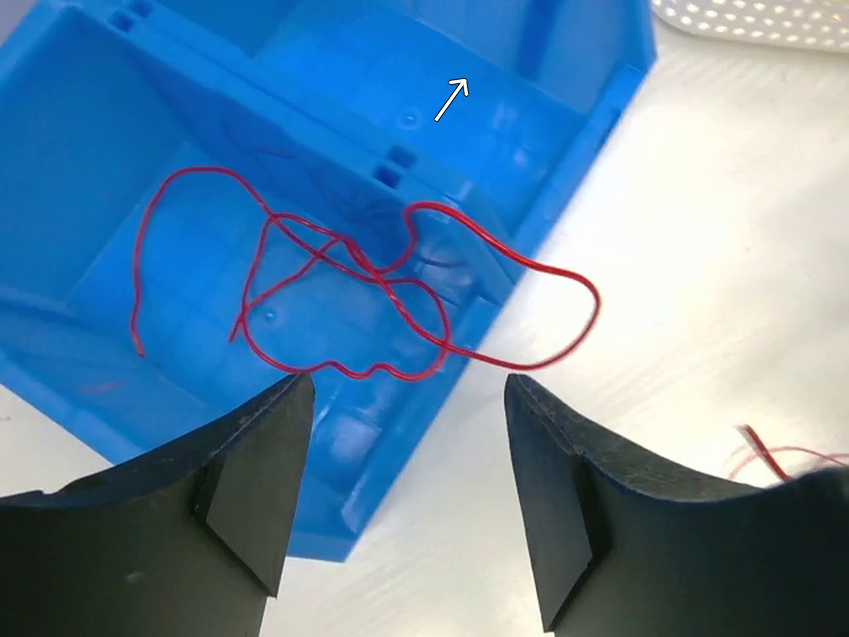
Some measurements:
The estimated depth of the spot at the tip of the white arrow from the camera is 33 cm.
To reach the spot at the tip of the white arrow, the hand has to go right.
